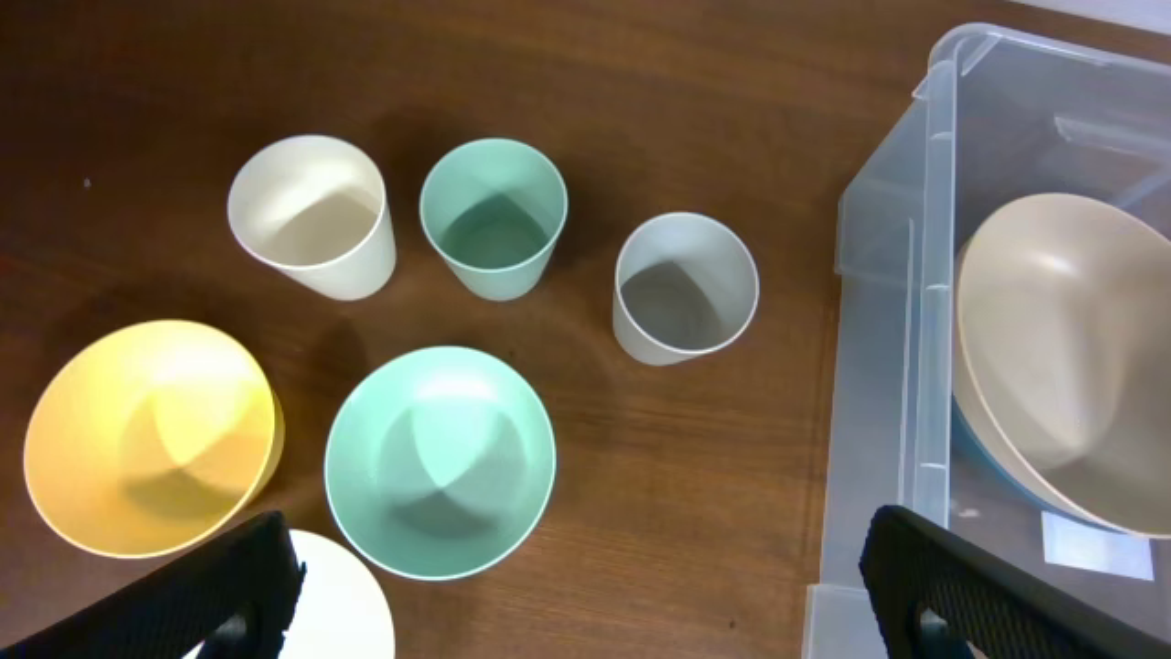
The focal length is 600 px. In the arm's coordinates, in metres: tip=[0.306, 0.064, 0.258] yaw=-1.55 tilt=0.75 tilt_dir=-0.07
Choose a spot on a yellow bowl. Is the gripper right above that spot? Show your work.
Yellow bowl: at (150, 434)
Spot straight below the gripper: (546, 517)
Error right in the image ≈ -0.231 m
Error up in the image ≈ 0.044 m
Image right, in the arm's axes = (cos(yaw), sin(yaw)) = (cos(-1.55), sin(-1.55)) = (0.021, -1.000)
Image up, in the arm's axes = (-sin(yaw), cos(yaw)) = (1.000, 0.021)
Move = error right × image right + error up × image up = -0.231 × (0.021, -1.000) + 0.044 × (1.000, 0.021) = (0.039, 0.232) m
Target = tip + move = (0.306, 0.064) + (0.039, 0.232) = (0.345, 0.296) m
Distance to move = √(0.039² + 0.232²) = 0.235 m
Lined up (within 0.02 m)? 0.235 ≥ 0.02, so no
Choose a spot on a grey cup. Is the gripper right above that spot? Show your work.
Grey cup: at (683, 290)
Spot straight below the gripper: (546, 517)
Error right in the image ≈ 0.084 m
Error up in the image ≈ 0.140 m
Image right, in the arm's axes = (cos(yaw), sin(yaw)) = (cos(-1.55), sin(-1.55)) = (0.021, -1.000)
Image up, in the arm's axes = (-sin(yaw), cos(yaw)) = (1.000, 0.021)
Move = error right × image right + error up × image up = 0.084 × (0.021, -1.000) + 0.140 × (1.000, 0.021) = (0.142, -0.081) m
Target = tip + move = (0.306, 0.064) + (0.142, -0.081) = (0.448, -0.017) m
Distance to move = √(0.142² + (-0.081)²) = 0.163 m
Lined up (within 0.02 m)? 0.163 ≥ 0.02, so no
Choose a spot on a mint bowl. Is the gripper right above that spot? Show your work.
Mint bowl: at (440, 456)
Spot straight below the gripper: (546, 517)
Error right in the image ≈ -0.064 m
Error up in the image ≈ 0.033 m
Image right, in the arm's axes = (cos(yaw), sin(yaw)) = (cos(-1.55), sin(-1.55)) = (0.021, -1.000)
Image up, in the arm's axes = (-sin(yaw), cos(yaw)) = (1.000, 0.021)
Move = error right × image right + error up × image up = -0.064 × (0.021, -1.000) + 0.033 × (1.000, 0.021) = (0.032, 0.065) m
Target = tip + move = (0.306, 0.064) + (0.032, 0.065) = (0.338, 0.129) m
Distance to move = √(0.032² + 0.065²) = 0.072 m
Lined up (within 0.02 m)? 0.072 ≥ 0.02, so no
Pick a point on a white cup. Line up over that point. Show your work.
White cup: at (313, 216)
Spot straight below the gripper: (546, 517)
Error right in the image ≈ -0.146 m
Error up in the image ≈ 0.173 m
Image right, in the arm's axes = (cos(yaw), sin(yaw)) = (cos(-1.55), sin(-1.55)) = (0.021, -1.000)
Image up, in the arm's axes = (-sin(yaw), cos(yaw)) = (1.000, 0.021)
Move = error right × image right + error up × image up = -0.146 × (0.021, -1.000) + 0.173 × (1.000, 0.021) = (0.170, 0.150) m
Target = tip + move = (0.306, 0.064) + (0.170, 0.150) = (0.476, 0.214) m
Distance to move = √(0.170² + 0.150²) = 0.227 m
Lined up to begin with (within 0.02 m)? 0.227 ≥ 0.02, so no
